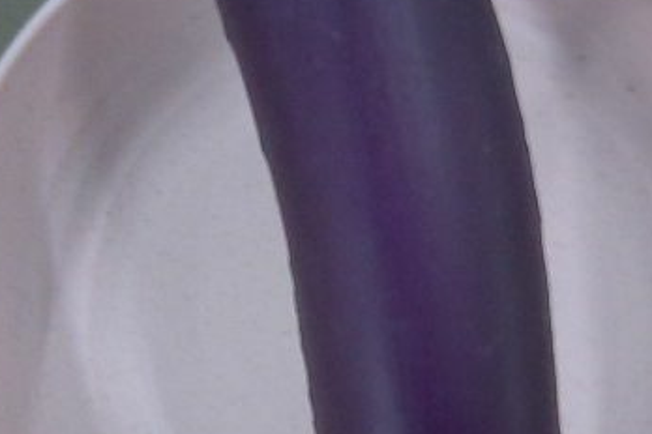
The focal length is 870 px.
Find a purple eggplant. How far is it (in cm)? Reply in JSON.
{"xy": [394, 292], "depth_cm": 9.4}
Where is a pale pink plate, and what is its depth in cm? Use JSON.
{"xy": [74, 384], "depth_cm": 22.4}
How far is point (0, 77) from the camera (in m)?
0.21
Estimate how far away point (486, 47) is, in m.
0.10
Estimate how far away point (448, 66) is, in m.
0.09
